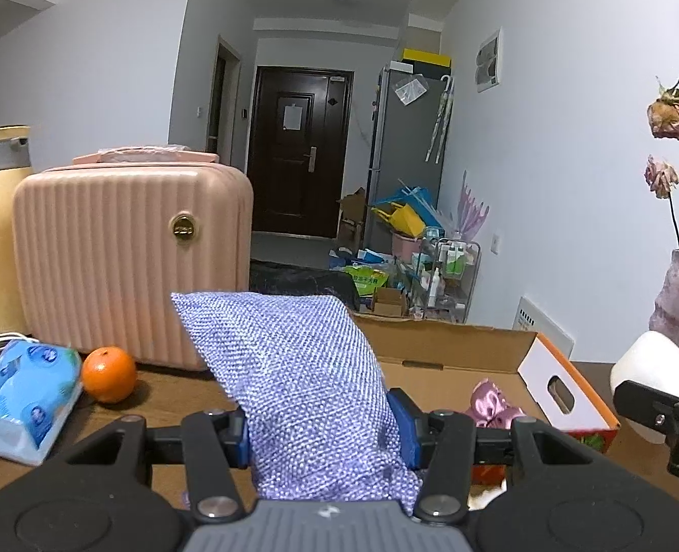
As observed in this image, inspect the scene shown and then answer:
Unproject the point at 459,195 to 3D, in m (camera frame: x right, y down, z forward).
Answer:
(0.780, -0.527, 2.358)

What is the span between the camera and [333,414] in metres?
0.122

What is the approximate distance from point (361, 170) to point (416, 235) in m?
2.322

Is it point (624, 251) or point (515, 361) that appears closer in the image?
point (515, 361)

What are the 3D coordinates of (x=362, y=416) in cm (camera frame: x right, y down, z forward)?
(0.8, 4.7, 12.3)

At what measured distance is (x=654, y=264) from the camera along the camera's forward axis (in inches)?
28.14

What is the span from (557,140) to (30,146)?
137.81 inches

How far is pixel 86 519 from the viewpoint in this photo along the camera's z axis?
0.142ft

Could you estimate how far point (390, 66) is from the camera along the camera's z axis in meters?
2.587

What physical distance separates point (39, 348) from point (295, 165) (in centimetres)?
444.2

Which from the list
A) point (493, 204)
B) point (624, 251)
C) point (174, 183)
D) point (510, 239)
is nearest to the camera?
point (174, 183)

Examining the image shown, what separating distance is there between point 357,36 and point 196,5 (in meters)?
2.271

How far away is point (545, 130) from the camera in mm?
1300

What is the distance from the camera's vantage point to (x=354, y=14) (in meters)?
3.449

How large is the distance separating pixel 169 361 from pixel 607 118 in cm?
128.7

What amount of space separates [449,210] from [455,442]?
261.6 centimetres

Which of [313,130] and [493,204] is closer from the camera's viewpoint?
[493,204]

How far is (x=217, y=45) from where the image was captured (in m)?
2.814

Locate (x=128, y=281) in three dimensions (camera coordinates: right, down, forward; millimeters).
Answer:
(-227, 3, 366)

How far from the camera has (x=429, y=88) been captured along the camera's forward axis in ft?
8.622

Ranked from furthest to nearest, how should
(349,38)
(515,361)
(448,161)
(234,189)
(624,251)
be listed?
(349,38) > (448,161) > (624,251) > (515,361) > (234,189)

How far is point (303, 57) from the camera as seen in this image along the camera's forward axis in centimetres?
406.1

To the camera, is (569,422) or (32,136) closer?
(569,422)
